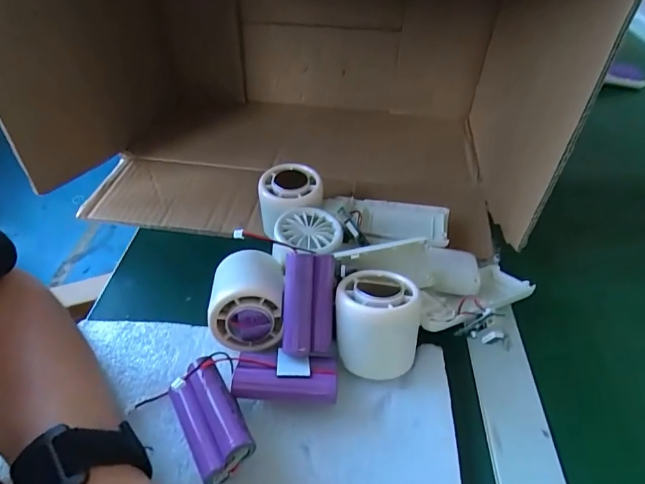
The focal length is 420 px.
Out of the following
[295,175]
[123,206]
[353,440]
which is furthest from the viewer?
[123,206]

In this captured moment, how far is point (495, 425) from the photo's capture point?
279 mm

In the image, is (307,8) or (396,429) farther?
(307,8)

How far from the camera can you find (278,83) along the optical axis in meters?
0.58

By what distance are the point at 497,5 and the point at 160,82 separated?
448 mm

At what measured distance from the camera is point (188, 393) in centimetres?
25.9

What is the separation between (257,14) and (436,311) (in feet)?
1.35

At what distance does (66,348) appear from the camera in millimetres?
269

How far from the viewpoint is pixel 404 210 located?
38.1cm

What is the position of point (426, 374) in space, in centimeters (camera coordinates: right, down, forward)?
(6.9, 8.8, 28.8)

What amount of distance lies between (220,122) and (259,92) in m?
0.08

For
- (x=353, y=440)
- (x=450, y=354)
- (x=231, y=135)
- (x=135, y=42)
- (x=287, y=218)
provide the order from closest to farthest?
(x=353, y=440), (x=450, y=354), (x=287, y=218), (x=135, y=42), (x=231, y=135)

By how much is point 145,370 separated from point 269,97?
1.457 feet

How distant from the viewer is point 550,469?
10.46 inches

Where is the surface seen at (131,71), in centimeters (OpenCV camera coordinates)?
(-28.1, -25.1, 60.3)

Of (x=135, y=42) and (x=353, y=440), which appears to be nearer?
(x=353, y=440)

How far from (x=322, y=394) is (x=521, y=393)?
0.14 metres

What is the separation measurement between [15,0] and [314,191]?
0.57 m

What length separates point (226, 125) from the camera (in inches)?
25.10

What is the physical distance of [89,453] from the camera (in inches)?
8.02

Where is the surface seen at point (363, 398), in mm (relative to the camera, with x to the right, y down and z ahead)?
(26, 101, 277)

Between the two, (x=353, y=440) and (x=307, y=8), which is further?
(x=307, y=8)

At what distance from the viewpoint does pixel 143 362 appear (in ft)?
0.98
